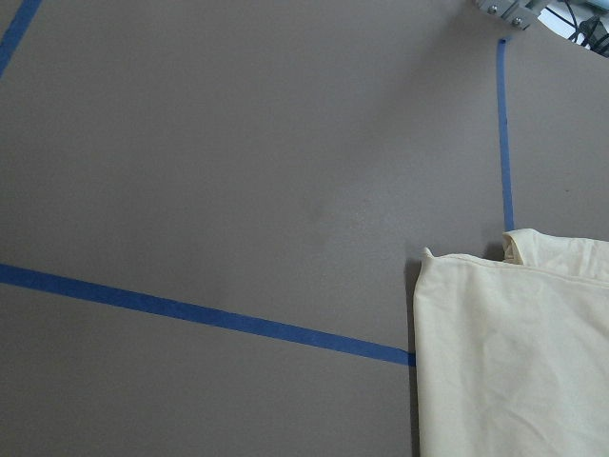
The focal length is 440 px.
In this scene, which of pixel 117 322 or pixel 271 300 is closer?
pixel 117 322

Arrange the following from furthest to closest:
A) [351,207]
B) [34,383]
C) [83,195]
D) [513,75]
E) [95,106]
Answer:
[513,75], [351,207], [95,106], [83,195], [34,383]

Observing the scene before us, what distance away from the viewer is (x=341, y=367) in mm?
282

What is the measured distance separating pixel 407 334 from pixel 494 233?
4.95 inches

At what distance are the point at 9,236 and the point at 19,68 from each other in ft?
0.366

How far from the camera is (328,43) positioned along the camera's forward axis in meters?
0.373

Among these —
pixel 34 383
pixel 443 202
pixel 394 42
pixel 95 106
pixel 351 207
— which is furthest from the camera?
pixel 394 42

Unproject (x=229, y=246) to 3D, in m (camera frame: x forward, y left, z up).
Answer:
(0.284, 0.048, -0.010)

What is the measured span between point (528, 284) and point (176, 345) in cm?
26.7

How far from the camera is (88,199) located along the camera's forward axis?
0.264 meters

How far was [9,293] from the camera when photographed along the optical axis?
9.19 inches

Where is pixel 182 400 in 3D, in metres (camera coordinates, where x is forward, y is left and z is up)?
(0.245, 0.068, -0.094)

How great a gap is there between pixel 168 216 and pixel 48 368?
0.105 m

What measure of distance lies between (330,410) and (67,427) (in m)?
0.145

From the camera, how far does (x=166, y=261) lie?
0.876 ft

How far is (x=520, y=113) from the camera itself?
430mm

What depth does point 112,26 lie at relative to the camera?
309 millimetres

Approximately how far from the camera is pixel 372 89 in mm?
373

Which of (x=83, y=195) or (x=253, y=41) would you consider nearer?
(x=83, y=195)

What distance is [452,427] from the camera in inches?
11.30

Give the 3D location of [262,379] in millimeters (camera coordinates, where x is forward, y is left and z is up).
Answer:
(263, 26, -88)

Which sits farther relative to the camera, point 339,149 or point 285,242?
point 339,149

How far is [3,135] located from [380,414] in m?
0.284
